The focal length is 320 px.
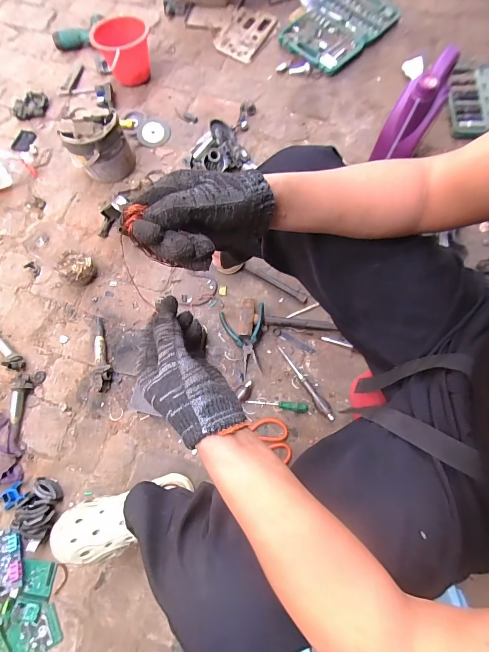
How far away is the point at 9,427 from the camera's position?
74.4cm

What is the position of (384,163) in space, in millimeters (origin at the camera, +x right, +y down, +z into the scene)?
(158, -183, 362)

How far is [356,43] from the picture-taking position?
113.0 centimetres

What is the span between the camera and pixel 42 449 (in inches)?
29.60

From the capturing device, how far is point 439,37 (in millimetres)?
1151

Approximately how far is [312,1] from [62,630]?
1873mm

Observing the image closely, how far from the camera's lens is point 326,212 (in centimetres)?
35.0

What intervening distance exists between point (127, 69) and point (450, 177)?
104.9cm

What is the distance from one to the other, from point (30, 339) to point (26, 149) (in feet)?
1.927

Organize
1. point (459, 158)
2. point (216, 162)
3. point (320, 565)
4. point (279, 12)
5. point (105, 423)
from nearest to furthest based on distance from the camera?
point (320, 565) → point (459, 158) → point (105, 423) → point (216, 162) → point (279, 12)

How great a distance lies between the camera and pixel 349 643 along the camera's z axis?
0.226 m

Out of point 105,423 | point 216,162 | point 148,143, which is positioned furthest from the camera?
point 148,143

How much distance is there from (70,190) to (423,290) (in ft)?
3.150

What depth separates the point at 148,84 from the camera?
0.995 metres

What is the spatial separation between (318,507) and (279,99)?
115.9 centimetres

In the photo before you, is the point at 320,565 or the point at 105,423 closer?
the point at 320,565

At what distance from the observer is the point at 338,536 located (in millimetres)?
263

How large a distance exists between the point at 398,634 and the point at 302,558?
0.074 meters

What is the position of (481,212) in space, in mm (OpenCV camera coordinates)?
(242, -115, 329)

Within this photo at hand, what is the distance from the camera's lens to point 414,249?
16.53 inches

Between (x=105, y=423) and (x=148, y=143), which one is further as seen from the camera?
(x=148, y=143)

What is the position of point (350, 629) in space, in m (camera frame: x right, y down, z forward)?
(0.075, 0.215, 0.228)

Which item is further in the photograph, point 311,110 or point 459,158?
point 311,110
